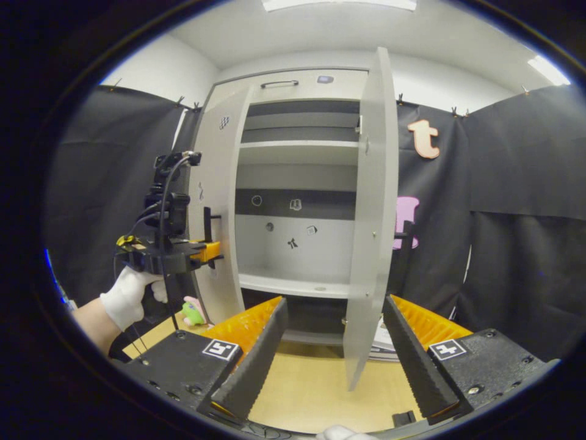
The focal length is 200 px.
- closest to lens, the surface at (296, 157) or the surface at (244, 197): The surface at (296, 157).
- range the shoe cabinet seen at (298, 184) to the surface at (314, 287): 438 mm.
- additional distance the surface at (452, 150) beyond the surface at (314, 287): 176 mm.
- the shoe cabinet seen at (298, 184) depth (from camera): 757 mm.
- the surface at (366, 190) / the surface at (281, 196) distance: 509 mm.
- lens-to-surface at (366, 190) distance: 302 mm.
- sensor-to-surface at (319, 370) distance: 505 mm.
- lens-to-surface at (281, 196) distance: 781 mm.
